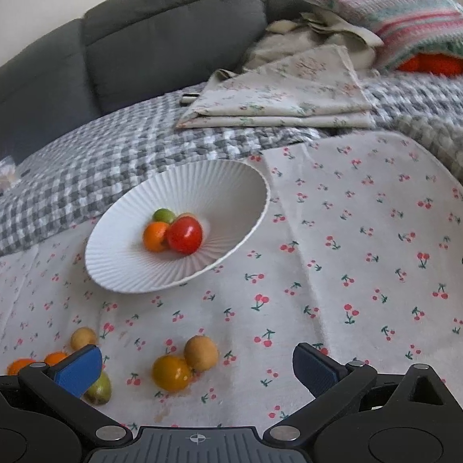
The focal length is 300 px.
Name the side of the tan round fruit at (201, 351) where the green fruit at (99, 393) isn't, right or left. Answer in JSON.

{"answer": "right"}

To tow the tan round fruit at (201, 351) over to the green fruit at (99, 393), which way should the robot drag it, left or right? Answer in JSON.

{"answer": "left"}

